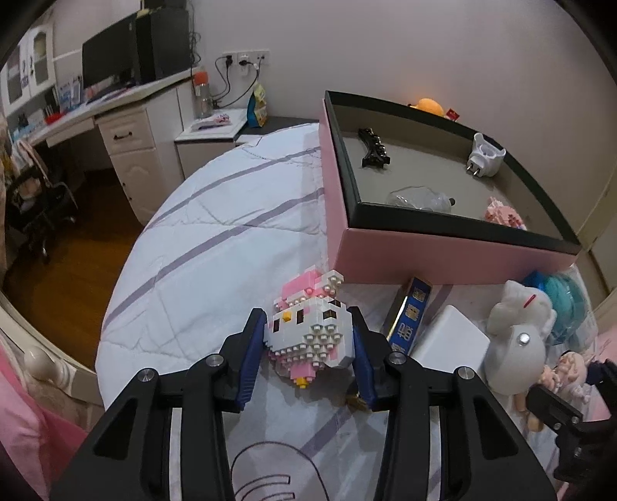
Work out how far the white plug adapter @ [484, 158] is from the black clip @ [372, 148]. Give it in millimetres. Answer in JSON.
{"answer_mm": 175}
i need the depth for the white plug adapter @ [484, 158]
Give it in millimetres. Answer in JSON.
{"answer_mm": 237}
Distance of the surface at [373, 291] from the lens, in millimetres? Answer in JSON.
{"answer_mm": 139}
The surface at [300, 413] vs the black clip @ [372, 148]: is the first one nearer the camera? Answer in JSON.
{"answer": true}
Which sits in front relative to the camera, the surface at [373, 158] or the surface at [469, 365]? Answer in JSON.
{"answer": "surface at [469, 365]"}
